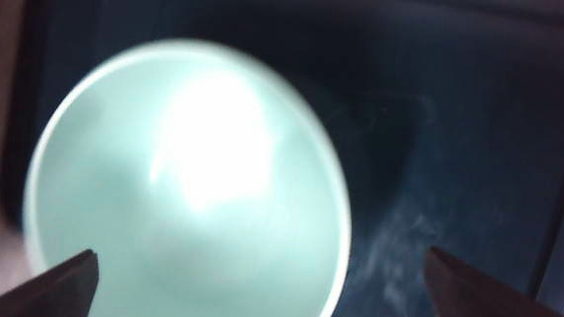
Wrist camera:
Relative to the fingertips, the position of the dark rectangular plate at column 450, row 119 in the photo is higher.
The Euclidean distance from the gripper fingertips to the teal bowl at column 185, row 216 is 96 mm.
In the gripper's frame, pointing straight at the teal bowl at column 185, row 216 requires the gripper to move down.
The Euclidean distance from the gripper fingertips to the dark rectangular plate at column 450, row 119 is 103 mm.
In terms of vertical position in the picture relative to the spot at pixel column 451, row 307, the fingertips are further up.
